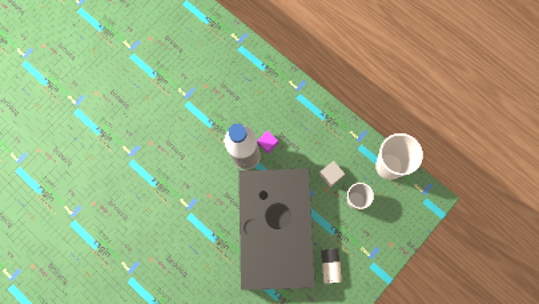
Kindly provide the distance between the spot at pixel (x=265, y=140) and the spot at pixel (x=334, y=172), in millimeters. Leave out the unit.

148

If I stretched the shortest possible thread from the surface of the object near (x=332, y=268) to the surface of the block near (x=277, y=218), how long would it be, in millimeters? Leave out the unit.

17

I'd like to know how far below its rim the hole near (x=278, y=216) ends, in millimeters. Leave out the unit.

32

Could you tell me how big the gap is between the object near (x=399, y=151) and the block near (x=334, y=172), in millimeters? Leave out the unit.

64

